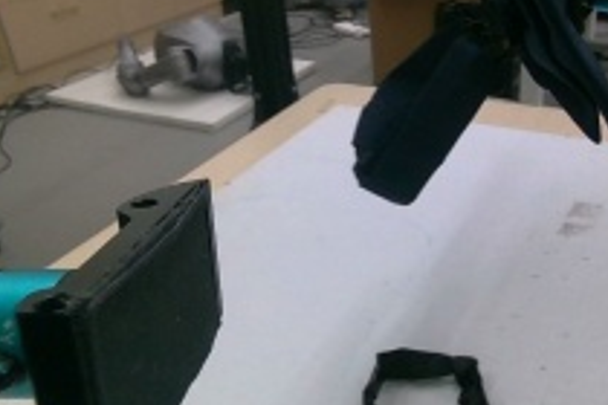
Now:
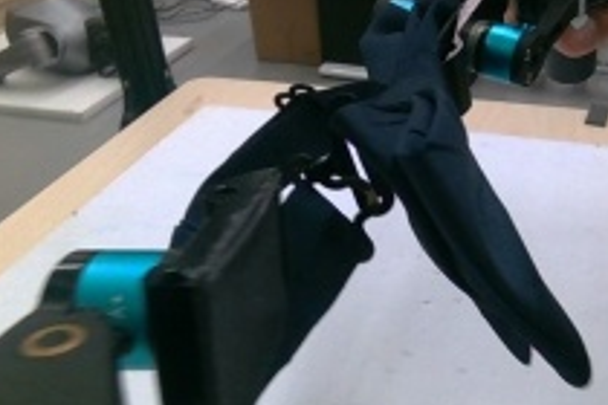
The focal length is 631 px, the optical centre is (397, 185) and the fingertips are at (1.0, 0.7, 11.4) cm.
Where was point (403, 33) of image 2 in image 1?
out of view
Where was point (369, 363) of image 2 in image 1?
[481, 318]
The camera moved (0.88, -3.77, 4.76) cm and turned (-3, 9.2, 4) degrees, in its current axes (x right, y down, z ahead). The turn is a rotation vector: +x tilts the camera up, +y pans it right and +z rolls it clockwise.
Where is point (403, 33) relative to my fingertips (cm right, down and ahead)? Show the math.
Match in image 1: out of view, so can't triangulate
Depth ≈ 16.4 cm
Right of the camera = (x - centre x) × depth / focal length = (403 - 397) × 16.4 / 631 = 0.2 cm
Down from the camera = (y - centre y) × depth / focal length = (33 - 185) × 16.4 / 631 = -4.0 cm
Offset = (right, down, depth) - fingertips = (0.2, -4.0, 16.4) - (1.0, 0.7, 11.4) = (-0.8, -4.7, 5.0) cm
If I closed now, would that point be between the fingertips? no
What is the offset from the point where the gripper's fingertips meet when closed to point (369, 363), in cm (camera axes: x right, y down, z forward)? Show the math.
Match in image 1: (481, 318)
Lens distortion: small
With the camera's turn undone = (481, 318) rotated by (3, -9.2, -4) degrees = (387, 280)
Parallax in y = 280 - 363 = -83 px
Pixels from centre = 280 - 185 = 95 px
Depth = (focal length × move down - pixels from centre × move ahead) / parallax = (631 × (-3.77) - 95 × 4.76) / (-83) = (-2378.87 - 452.2) / (-83) = -2831.07 / (-83) = 34.1 cm
Right of the camera = (x - centre x) × depth / focal length = (369 - 397) × 34.1 / 631 = -1.5 cm
Down from the camera = (y - centre y) × depth / focal length = (363 - 185) × 34.1 / 631 = 9.6 cm
Offset = (right, down, depth) - fingertips = (-1.5, 9.6, 34.1) - (1.0, 0.7, 11.4) = (-2.5, 8.9, 22.7) cm
If I closed now, would that point be between the fingertips? no
